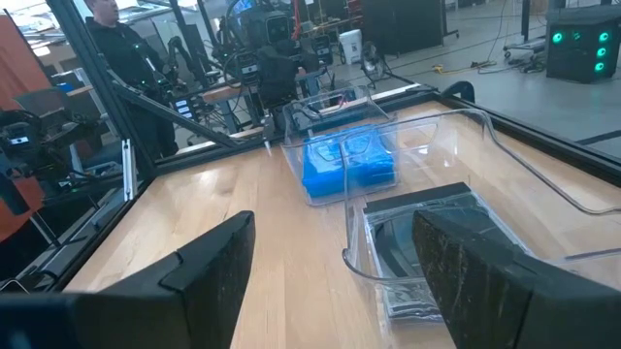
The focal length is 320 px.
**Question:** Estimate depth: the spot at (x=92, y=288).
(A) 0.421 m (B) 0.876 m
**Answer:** A

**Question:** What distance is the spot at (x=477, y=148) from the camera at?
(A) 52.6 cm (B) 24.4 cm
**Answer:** A

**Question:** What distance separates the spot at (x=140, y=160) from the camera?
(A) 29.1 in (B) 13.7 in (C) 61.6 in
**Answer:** A

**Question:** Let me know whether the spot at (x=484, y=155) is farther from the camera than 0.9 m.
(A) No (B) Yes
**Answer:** A

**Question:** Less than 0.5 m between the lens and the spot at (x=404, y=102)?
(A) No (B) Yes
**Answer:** A

